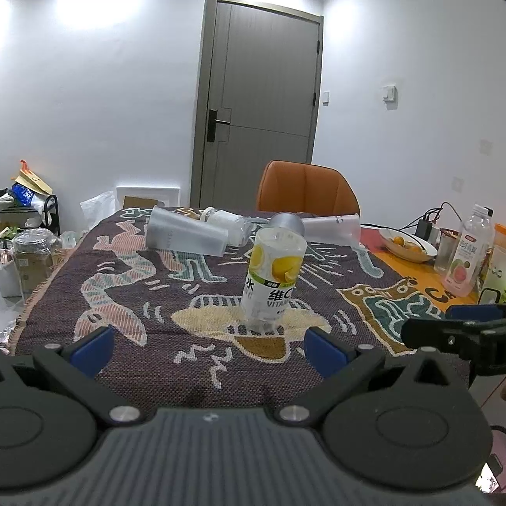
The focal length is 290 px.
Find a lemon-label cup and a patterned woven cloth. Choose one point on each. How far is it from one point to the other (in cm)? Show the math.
Lemon-label cup: pixel (278, 250), depth: about 30.6 cm
Patterned woven cloth: pixel (185, 348), depth: about 32.9 cm
Difference in the image plane: about 15.4 cm
Depth difference = 32.9 - 30.6 = 2.3 cm
Total distance = sqrt(difference in the image plane^2 + depth difference^2) = sqrt(15.4^2 + 2.3^2) = 15.6 cm
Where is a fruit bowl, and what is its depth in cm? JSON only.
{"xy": [417, 257], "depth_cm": 64.1}
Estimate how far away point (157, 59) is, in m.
1.577
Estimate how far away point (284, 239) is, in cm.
32.2
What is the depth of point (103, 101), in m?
1.656
